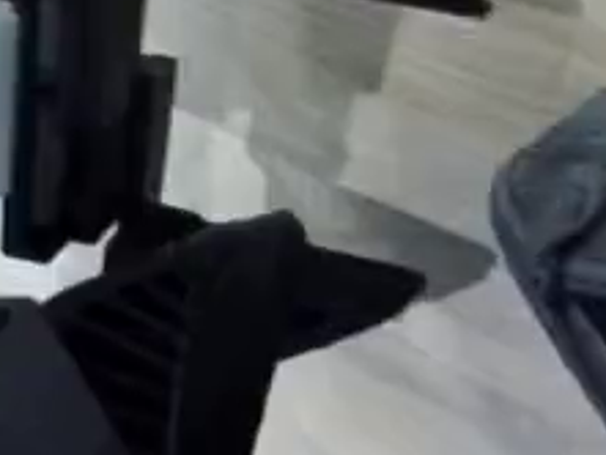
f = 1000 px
[request] Estimate the real-world distance between the point at (500, 124) and the point at (519, 376). Use mm. A rough figure will do.
[reply] Approximately 99 mm
[request] Depth estimate for the point at (341, 116), please. Use mm. A rough figure will do.
[reply] Approximately 418 mm
[request] Along the viewing direction, how far away is the point at (127, 171), in mm? A rough figure will do.
[reply] Approximately 348 mm
[request] farther from camera: the point at (590, 415) or the point at (34, 171)?
[reply] The point at (590, 415)
[request] distance camera the point at (500, 124)
Use mm. A rough figure will do.
[reply] Approximately 377 mm
[request] Can you tell how far the point at (519, 376) is from the camera, in mm? A rough figure will do.
[reply] Approximately 389 mm
[request] What's the distance to the point at (541, 113) from the camera position, in mm? A rough figure will do.
[reply] Approximately 367 mm
[request] Based on this photo, what's the distance between the point at (127, 171) and the point at (341, 116), in mm? A rough figure will do.
[reply] Approximately 104 mm
